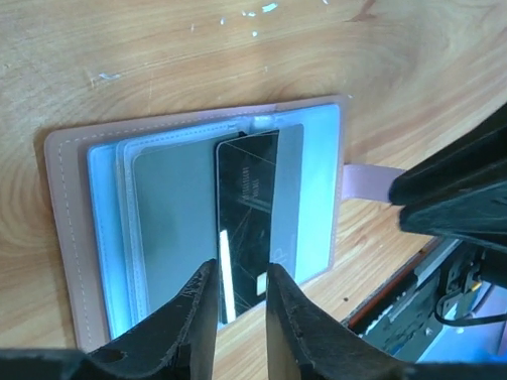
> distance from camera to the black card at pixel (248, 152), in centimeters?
17.8
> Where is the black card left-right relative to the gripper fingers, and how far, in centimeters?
0.2 right
